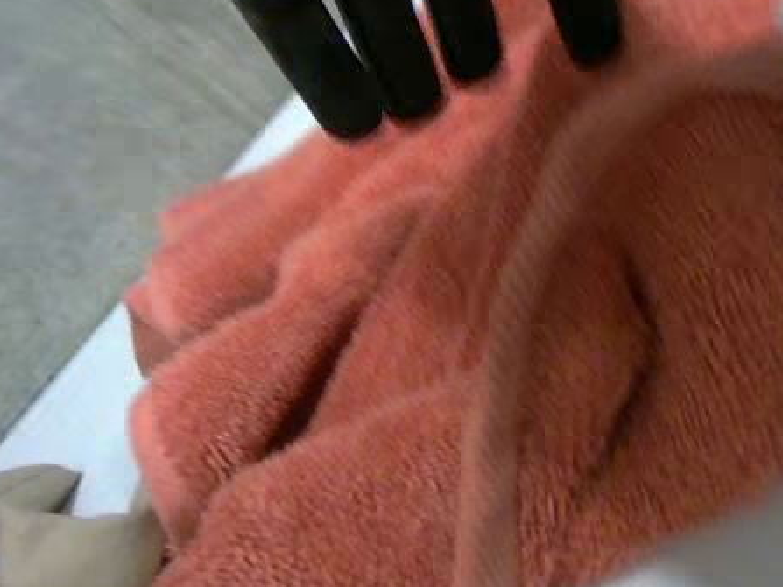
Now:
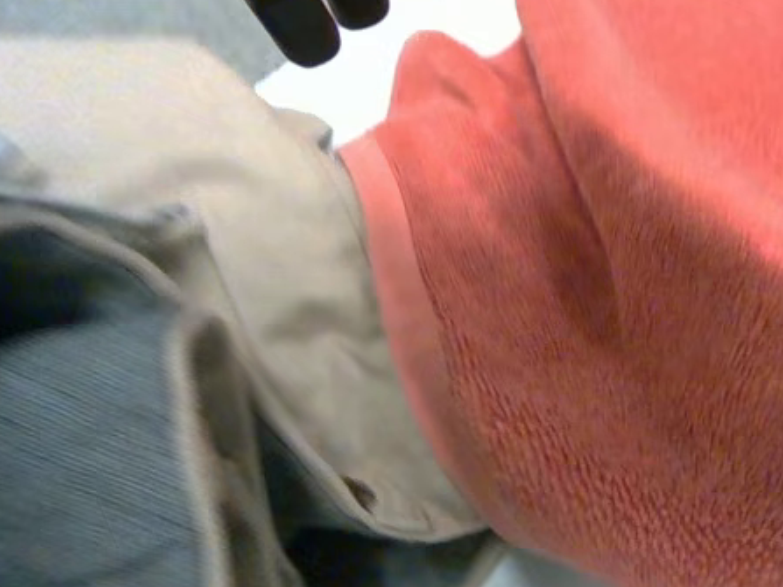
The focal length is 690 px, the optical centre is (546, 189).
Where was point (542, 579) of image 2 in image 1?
out of view
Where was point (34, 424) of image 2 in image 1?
out of view
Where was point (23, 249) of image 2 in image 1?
out of view
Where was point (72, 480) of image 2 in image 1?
out of view
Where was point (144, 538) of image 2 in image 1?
out of view
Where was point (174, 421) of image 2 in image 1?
out of view
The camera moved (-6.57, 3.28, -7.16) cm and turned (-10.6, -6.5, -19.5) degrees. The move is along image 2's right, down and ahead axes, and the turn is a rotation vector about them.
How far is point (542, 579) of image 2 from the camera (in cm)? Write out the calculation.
Match in image 1: out of view, so can't triangulate
Depth by eye ≈ 17.6 cm
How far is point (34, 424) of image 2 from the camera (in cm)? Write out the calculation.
Match in image 1: out of view, so can't triangulate
Depth by eye ≈ 10.8 cm
